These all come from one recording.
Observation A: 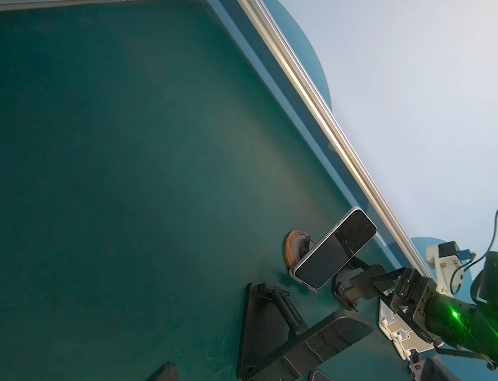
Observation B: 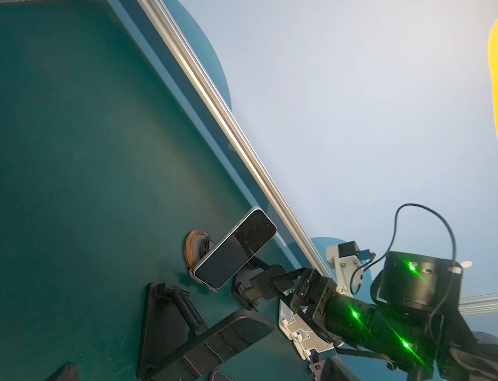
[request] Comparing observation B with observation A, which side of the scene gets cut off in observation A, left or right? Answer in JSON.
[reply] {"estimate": "right"}
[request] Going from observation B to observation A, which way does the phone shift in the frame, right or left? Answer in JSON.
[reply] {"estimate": "right"}
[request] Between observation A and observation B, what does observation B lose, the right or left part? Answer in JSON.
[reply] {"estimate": "left"}
